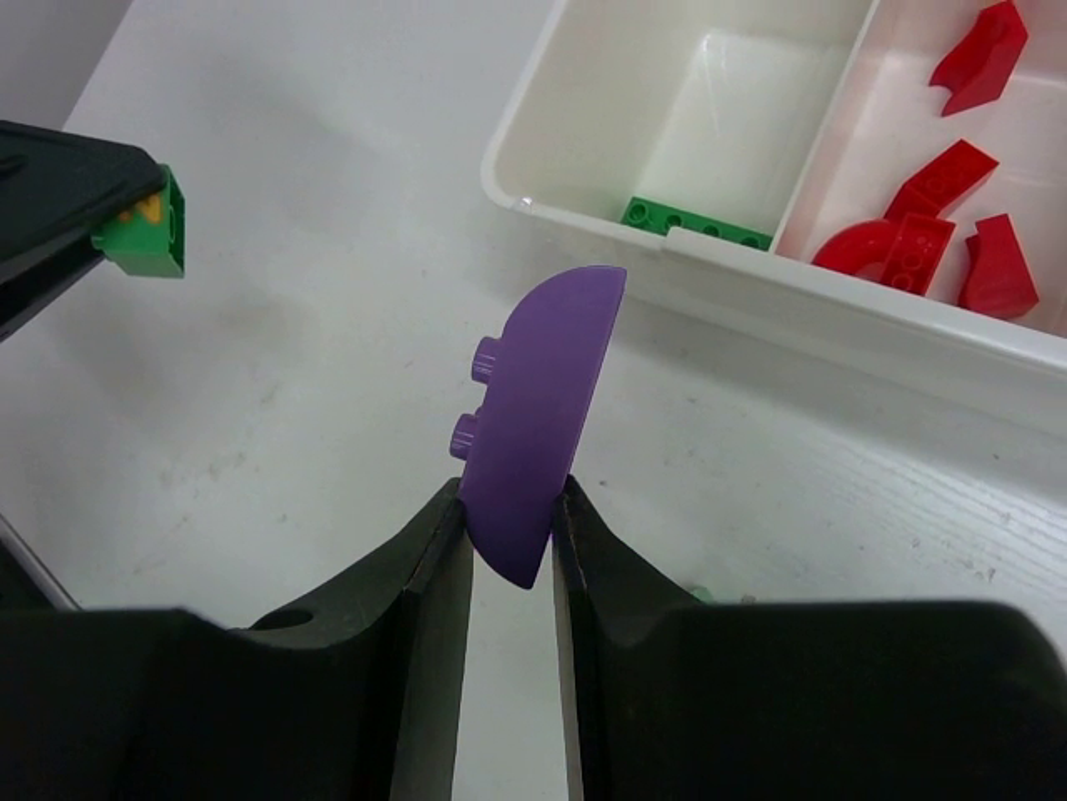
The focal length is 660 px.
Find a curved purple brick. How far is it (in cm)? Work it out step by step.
Position in the image: (539, 371)
Edge pixels: (480, 551), (565, 272)
Size in the image = sqrt((565 - 480)**2 + (551 - 272)**2) = 292 px
Physical size ~ 5.5 cm
Depth = focal length * physical size / size in the image = 660 * 5.5 / 292 = 12.4 cm
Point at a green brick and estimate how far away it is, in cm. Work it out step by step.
Position in the image: (142, 241)
Edge pixels: (122, 270), (184, 208)
Size in the image = sqrt((184 - 122)**2 + (270 - 208)**2) = 88 px
Physical size ~ 3.0 cm
Depth = focal length * physical size / size in the image = 660 * 3.0 / 88 = 22.5 cm
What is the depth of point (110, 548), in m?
0.36
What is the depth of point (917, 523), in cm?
22.7
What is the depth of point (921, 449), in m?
0.23
